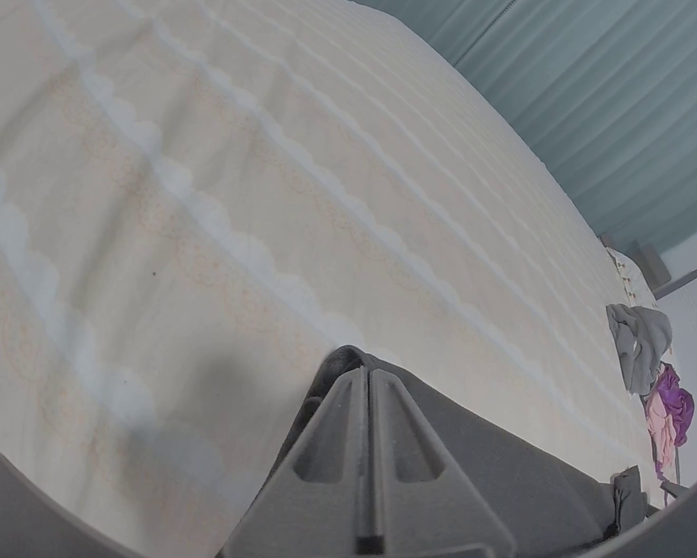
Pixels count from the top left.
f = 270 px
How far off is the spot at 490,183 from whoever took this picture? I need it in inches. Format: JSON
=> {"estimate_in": 13.5}
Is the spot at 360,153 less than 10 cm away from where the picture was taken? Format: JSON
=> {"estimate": false}
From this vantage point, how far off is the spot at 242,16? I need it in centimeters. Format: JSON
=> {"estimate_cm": 20.8}
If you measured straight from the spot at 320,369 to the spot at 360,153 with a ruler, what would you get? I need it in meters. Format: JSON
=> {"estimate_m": 0.163}
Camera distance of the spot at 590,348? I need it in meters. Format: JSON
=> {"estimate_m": 0.316}
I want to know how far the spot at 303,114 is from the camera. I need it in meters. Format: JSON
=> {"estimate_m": 0.184}
